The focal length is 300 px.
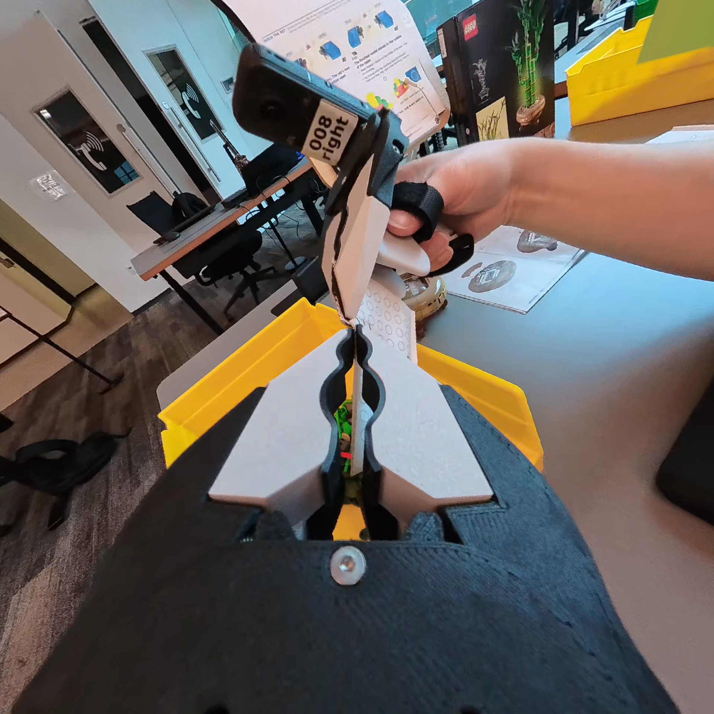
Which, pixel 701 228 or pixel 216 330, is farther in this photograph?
pixel 216 330

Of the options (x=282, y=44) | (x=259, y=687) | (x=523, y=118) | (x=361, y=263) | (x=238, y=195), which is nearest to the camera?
(x=259, y=687)

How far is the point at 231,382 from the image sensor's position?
1.166 ft

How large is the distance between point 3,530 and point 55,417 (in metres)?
1.270

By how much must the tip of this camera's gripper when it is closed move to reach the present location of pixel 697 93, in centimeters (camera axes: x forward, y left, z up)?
(34.4, -56.5, 42.2)

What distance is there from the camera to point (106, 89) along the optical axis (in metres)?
3.138

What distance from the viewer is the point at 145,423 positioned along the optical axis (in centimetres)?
195.2

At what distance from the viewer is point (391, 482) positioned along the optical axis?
0.226 feet

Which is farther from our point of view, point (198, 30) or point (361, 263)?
point (198, 30)

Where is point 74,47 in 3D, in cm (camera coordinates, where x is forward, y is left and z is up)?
(292.1, 275.7, 301.8)

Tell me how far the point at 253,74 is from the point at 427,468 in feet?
0.761

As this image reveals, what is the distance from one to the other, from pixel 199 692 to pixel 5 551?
2675mm

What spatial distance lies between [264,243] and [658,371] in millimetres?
4083

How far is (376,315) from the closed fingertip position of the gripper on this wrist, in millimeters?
15

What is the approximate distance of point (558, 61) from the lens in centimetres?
100.6

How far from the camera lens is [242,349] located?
0.352m

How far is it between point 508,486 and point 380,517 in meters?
0.186

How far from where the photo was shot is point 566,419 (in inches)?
9.87

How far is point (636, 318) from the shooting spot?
28.7 cm

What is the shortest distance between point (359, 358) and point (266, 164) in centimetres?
178.4

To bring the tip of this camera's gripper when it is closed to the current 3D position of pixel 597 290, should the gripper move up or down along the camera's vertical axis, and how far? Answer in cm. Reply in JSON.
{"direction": "up", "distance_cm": 5.8}

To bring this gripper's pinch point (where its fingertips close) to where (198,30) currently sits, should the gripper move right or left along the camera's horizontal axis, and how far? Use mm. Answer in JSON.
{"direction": "left", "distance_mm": 1810}

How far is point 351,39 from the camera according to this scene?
1.707 ft

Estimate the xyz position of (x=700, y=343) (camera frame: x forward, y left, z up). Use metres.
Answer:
(0.249, -0.285, 0.011)

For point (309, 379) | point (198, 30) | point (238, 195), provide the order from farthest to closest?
point (198, 30) → point (238, 195) → point (309, 379)

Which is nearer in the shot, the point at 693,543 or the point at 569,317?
the point at 693,543

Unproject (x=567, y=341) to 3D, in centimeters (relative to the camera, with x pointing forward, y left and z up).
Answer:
(30.1, -21.2, 1.6)
